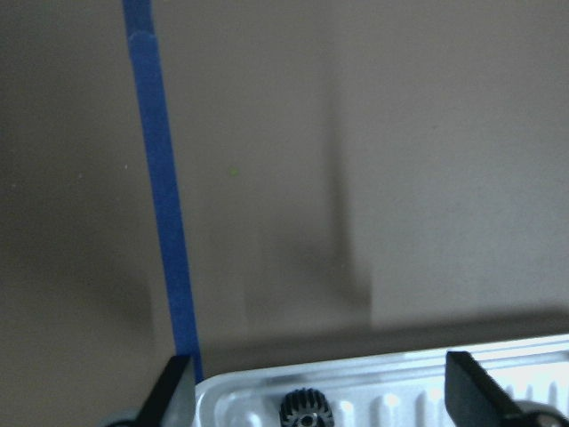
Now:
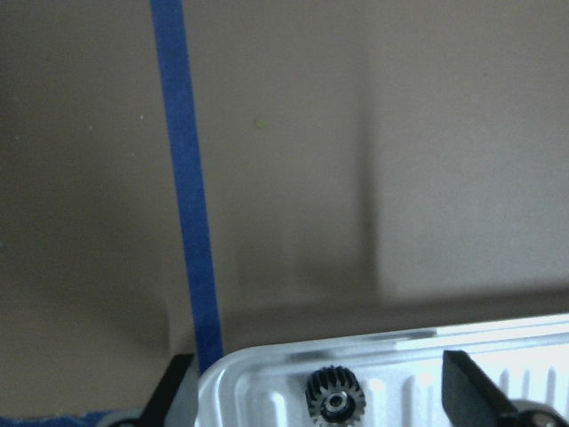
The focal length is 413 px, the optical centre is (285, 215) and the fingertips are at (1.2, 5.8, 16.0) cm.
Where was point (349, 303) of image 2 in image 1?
[321, 331]
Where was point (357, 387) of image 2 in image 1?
[325, 408]
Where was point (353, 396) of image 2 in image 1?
[322, 416]
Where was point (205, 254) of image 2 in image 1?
[185, 287]
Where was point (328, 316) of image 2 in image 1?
[301, 343]
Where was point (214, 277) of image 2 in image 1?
[194, 308]
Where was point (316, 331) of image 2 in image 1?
[289, 358]
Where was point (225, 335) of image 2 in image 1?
[204, 363]
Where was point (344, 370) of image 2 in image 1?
[315, 392]
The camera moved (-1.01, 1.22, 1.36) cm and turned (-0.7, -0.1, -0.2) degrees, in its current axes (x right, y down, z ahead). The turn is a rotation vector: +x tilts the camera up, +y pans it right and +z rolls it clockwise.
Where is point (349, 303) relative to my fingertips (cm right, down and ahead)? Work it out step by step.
Match in image 1: (321, 331)
Lens distortion: small
Without the rotation = (321, 331) rotated by (0.7, 0.1, 0.2) degrees = (321, 326)
Parallax in x = 321 − 349 = -28 px
Pixels from centre = 321 − 285 = 36 px
Depth = (focal length × move right − pixels from centre × move ahead) ÷ parallax = (413 × (-1.01) − 36 × 1.36) ÷ (-28) = (-417.13 − 48.96) ÷ (-28) = -466.09 ÷ (-28) = 16.6 cm
Right of the camera = (x − centre x) × depth ÷ focal length = (349 − 285) × 16.6 ÷ 413 = 2.6 cm
Down from the camera = (y − centre y) × depth ÷ focal length = (303 − 215) × 16.6 ÷ 413 = 3.5 cm
From the fingertips = (right, down, depth) − fingertips = (2.6, 3.5, 16.6) − (1.2, 5.8, 16.0) = (1.4, -2.3, 0.6) cm
Between the fingers? no
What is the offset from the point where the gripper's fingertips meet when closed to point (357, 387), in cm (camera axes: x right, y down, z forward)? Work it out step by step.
Match in image 1: (325, 408)
Lens distortion: small
Without the rotation = (325, 408) rotated by (0.7, 0.1, 0.2) degrees = (325, 402)
Parallax in x = 325 − 357 = -32 px
Pixels from centre = 325 − 285 = 40 px
Depth = (focal length × move right − pixels from centre × move ahead) ÷ parallax = (413 × (-1.01) − 40 × 1.36) ÷ (-32) = (-417.13 − 54.4) ÷ (-32) = -471.53 ÷ (-32) = 14.7 cm
Right of the camera = (x − centre x) × depth ÷ focal length = (357 − 285) × 14.7 ÷ 413 = 2.6 cm
Down from the camera = (y − centre y) × depth ÷ focal length = (387 − 215) × 14.7 ÷ 413 = 6.1 cm
From the fingertips = (right, down, depth) − fingertips = (2.6, 6.1, 14.7) − (1.2, 5.8, 16.0) = (1.4, 0.3, -1.3) cm
Between the fingers? yes
